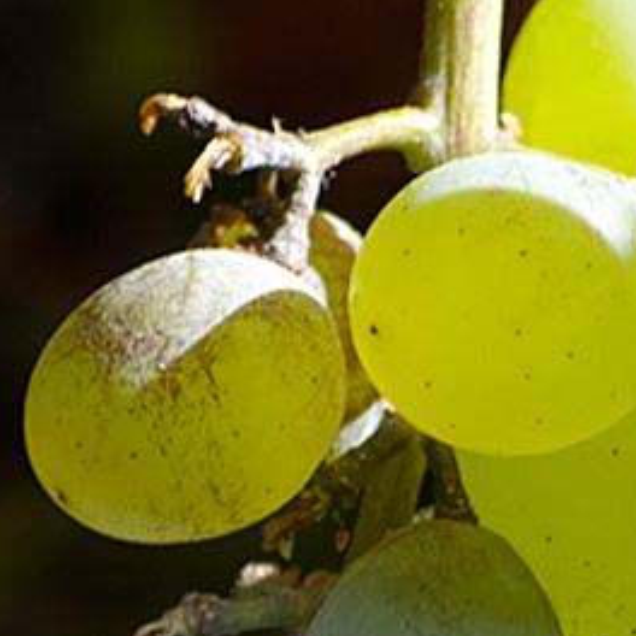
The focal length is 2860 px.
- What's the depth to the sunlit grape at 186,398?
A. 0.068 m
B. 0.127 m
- B
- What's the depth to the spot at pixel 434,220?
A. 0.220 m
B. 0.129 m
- B
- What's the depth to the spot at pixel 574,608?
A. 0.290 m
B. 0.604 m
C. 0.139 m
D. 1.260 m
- C
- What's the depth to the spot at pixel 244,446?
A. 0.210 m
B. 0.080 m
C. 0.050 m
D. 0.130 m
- D
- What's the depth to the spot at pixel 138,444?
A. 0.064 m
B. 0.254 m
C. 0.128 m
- C
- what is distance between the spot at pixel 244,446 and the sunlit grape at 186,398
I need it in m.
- 0.004 m
